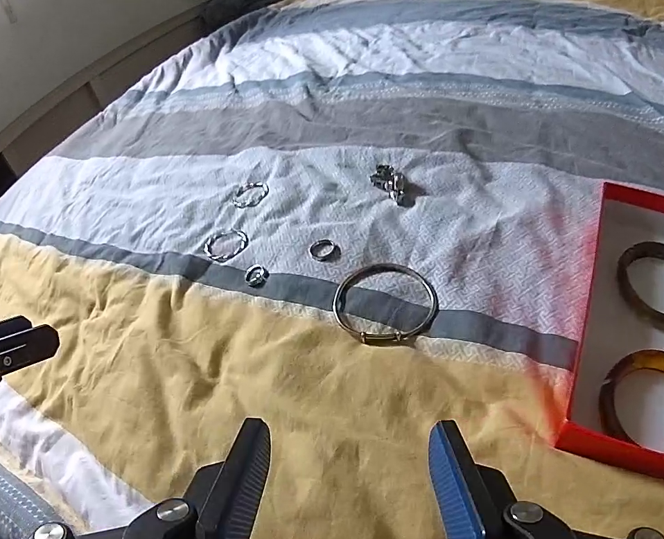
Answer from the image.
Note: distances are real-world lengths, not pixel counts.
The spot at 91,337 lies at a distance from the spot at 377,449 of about 28.7 cm.
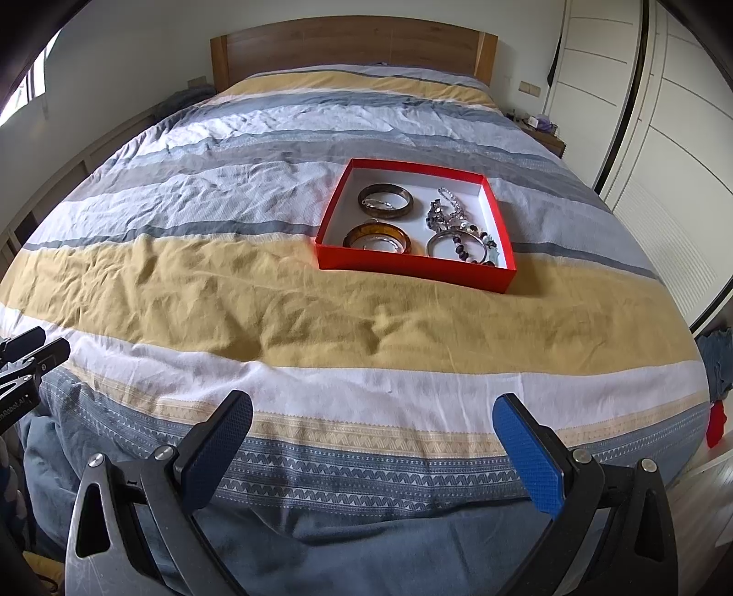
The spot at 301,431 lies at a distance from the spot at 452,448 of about 10.6 cm.
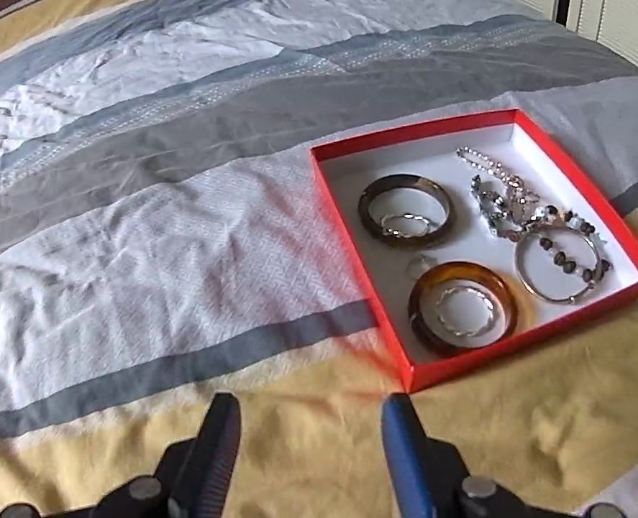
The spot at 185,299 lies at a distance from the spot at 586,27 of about 159.4 cm.
